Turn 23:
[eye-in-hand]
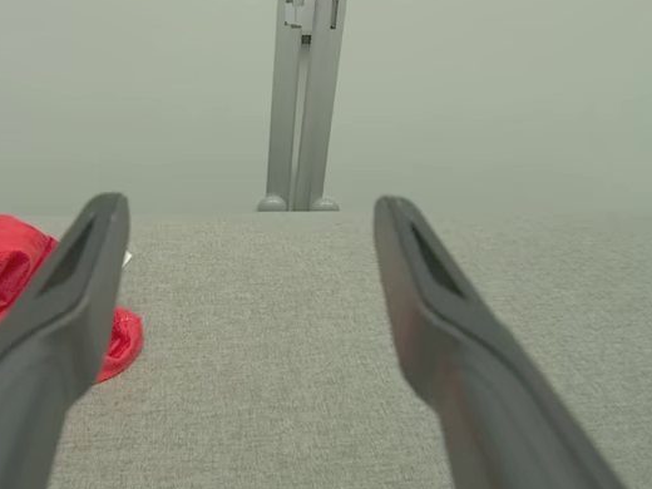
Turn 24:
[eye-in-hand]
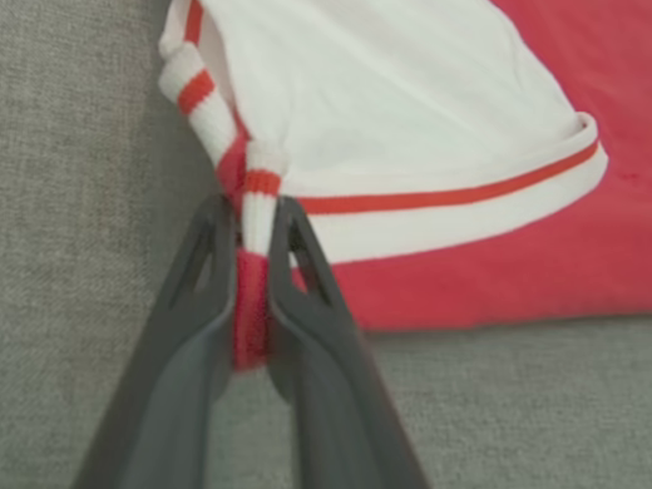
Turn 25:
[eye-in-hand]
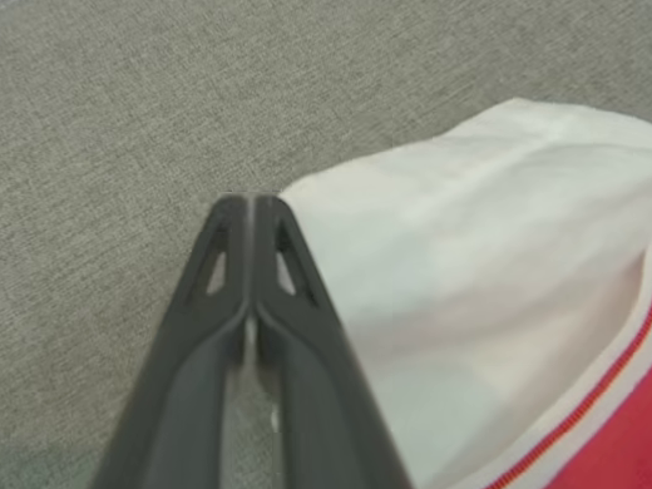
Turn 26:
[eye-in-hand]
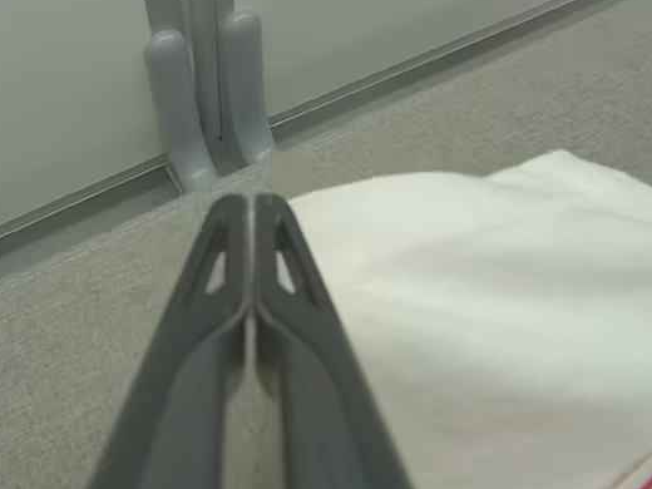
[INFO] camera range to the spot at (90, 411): 8.6 inches
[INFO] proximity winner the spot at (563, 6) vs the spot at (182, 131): the spot at (182, 131)
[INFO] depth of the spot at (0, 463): 8.2 inches
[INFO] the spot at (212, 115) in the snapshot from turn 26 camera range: 23.6 inches
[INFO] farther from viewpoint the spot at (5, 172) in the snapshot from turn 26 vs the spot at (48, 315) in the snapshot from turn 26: the spot at (5, 172) in the snapshot from turn 26
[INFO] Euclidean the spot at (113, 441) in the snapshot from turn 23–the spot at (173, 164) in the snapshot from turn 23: 21.4 inches
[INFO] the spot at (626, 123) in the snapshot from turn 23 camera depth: 35.5 inches
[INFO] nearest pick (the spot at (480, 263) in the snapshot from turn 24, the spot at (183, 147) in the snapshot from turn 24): the spot at (183, 147) in the snapshot from turn 24
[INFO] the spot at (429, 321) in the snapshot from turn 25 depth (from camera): 6.7 inches
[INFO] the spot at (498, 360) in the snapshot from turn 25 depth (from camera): 7.0 inches
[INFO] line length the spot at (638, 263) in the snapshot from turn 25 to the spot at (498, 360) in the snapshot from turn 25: 1.9 inches
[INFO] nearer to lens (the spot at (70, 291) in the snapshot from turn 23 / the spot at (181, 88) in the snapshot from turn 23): the spot at (70, 291) in the snapshot from turn 23
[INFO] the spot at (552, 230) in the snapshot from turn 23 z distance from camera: 20.7 inches
